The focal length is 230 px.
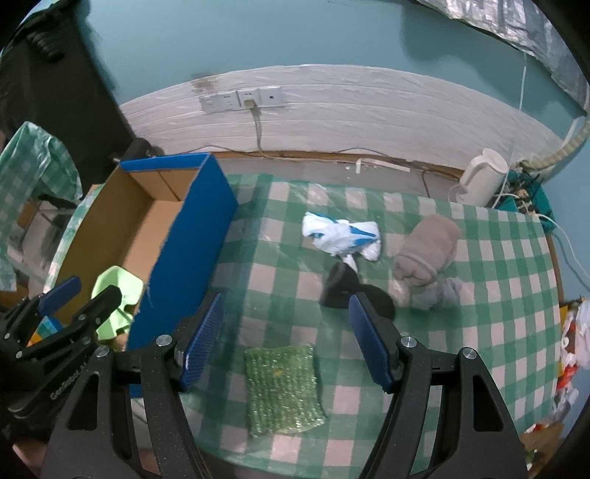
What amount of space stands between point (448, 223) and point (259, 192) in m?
0.278

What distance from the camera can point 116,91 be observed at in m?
0.686

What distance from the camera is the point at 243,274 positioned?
28.7 cm

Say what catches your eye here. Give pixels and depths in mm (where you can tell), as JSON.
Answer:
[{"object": "white kettle", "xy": [483, 177]}, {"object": "checked tablecloth", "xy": [498, 265]}, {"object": "white-and-blue cloth", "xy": [343, 236], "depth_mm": 254}, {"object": "rolled grey-brown towel", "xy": [428, 254], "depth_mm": 228}, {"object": "black sock", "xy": [343, 287], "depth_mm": 256}]

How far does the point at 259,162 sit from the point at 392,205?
76.1 cm

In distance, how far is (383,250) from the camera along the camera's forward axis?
296 mm

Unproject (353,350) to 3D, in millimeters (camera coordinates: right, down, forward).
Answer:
(82, 134, 241)

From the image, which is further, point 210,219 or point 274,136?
point 274,136

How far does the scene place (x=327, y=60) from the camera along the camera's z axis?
545mm

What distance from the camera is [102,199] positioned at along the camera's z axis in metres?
0.301

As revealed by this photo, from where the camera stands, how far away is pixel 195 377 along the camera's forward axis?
0.071 metres

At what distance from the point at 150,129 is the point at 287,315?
1.140m

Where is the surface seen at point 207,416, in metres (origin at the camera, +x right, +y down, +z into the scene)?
(-0.093, 0.213, 0.199)

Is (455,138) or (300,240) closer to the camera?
(300,240)

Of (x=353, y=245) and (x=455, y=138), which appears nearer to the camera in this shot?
(x=353, y=245)

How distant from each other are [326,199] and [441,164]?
78.5 centimetres

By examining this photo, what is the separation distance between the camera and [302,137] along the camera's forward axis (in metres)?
0.849

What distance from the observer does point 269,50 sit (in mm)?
543
